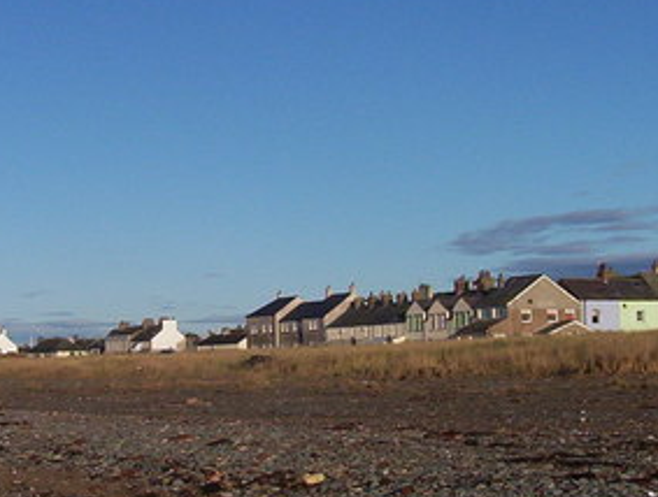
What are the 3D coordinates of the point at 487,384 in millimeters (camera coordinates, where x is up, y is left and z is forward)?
(-3724, -4317, 34915)

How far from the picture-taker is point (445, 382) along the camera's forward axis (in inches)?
1461

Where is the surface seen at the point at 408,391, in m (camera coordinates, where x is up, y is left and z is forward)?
(-3.83, -2.11, 34.07)

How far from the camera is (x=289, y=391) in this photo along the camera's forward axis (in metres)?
36.3

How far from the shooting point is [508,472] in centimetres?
1503

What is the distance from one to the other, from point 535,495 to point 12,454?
1075 centimetres

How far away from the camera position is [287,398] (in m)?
33.3

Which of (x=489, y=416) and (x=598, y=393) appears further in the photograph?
(x=598, y=393)

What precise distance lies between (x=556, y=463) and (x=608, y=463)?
0.62 meters

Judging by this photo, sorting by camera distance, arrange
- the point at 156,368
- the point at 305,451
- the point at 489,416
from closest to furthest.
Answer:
the point at 305,451 < the point at 489,416 < the point at 156,368

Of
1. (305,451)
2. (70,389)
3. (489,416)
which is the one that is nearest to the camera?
(305,451)

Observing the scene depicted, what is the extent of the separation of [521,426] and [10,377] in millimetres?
43216

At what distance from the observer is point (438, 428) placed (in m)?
22.1

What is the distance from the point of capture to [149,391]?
40.8 metres

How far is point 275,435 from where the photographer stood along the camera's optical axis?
21135 mm

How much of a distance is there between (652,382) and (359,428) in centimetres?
1152

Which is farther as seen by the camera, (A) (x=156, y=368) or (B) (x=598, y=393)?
(A) (x=156, y=368)

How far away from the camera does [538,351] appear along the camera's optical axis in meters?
42.6

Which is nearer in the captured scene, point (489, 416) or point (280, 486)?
point (280, 486)

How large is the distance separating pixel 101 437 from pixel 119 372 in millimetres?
33245

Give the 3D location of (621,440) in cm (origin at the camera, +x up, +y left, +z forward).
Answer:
(-276, -422, 1847)

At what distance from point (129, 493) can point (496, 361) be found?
2695cm

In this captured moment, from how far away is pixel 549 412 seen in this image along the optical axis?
25112 mm
